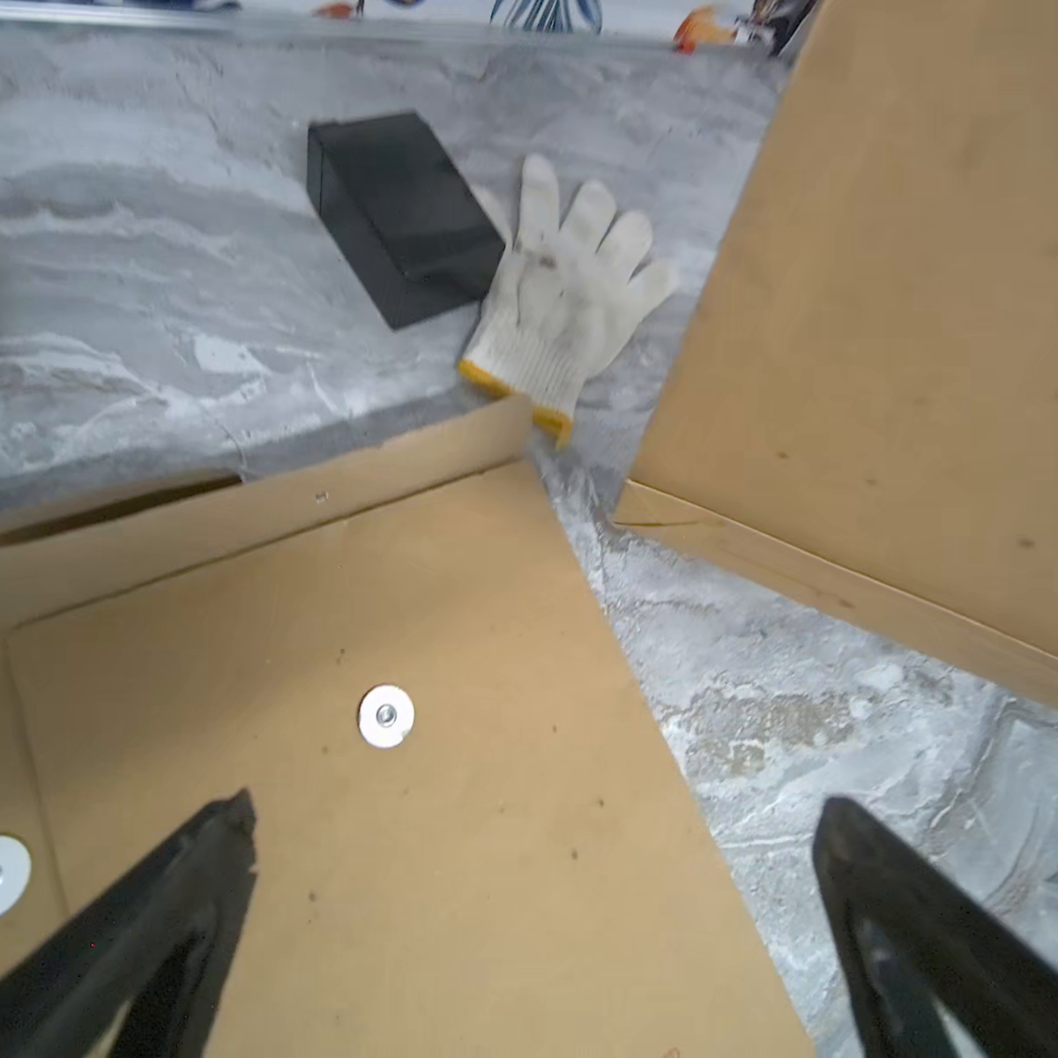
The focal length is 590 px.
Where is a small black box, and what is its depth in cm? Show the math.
Position in the image: (402, 214)
Opposite edges: (339, 247), (457, 172)
Span in pixels = √((457 − 339)² + (247 − 172)²) = 140 px
True span ≈ 8.1 cm
Distance from the camera = focal length × true span ÷ span in pixels = 590 × 8.1 ÷ 140 = 34.1 cm
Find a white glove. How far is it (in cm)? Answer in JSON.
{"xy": [567, 306], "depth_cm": 40.2}
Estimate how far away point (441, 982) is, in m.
0.24
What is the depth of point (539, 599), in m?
0.32
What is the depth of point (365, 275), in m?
0.35
